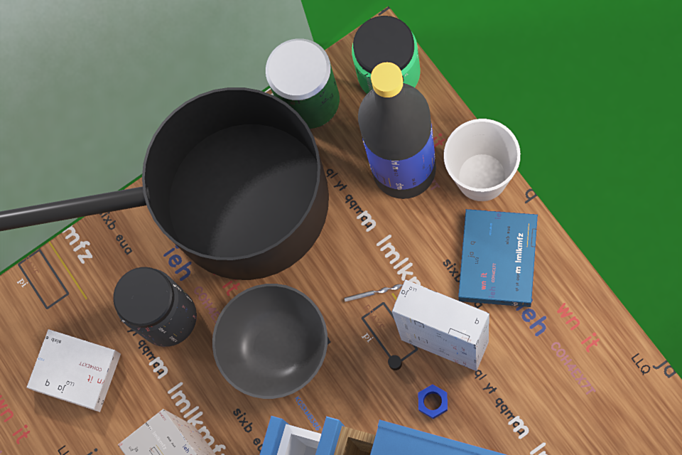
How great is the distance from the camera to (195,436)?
4.913 feet

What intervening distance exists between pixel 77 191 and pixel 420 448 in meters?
1.40

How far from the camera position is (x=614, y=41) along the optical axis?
2.54 m

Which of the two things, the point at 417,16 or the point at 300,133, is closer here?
the point at 300,133

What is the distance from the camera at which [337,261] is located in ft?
5.24

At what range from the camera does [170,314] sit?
149.0cm

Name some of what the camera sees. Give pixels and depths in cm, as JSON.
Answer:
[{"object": "jar", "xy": [154, 306], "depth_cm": 147.6}]

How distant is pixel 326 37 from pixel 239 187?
1.02 metres

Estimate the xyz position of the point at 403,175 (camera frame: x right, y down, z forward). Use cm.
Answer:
(6.9, -5.8, 151.6)

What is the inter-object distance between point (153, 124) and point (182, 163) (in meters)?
0.79

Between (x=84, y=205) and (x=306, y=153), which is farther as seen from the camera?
(x=306, y=153)

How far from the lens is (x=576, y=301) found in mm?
1557

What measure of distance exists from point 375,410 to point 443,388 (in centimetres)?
8.1

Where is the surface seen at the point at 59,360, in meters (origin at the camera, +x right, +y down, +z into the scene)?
(-0.323, 0.152, 1.573)

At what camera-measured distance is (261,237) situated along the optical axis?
5.282ft

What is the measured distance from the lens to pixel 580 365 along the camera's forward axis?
1.54 meters

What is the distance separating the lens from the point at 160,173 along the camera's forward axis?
5.209ft

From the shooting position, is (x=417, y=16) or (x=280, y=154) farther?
(x=417, y=16)
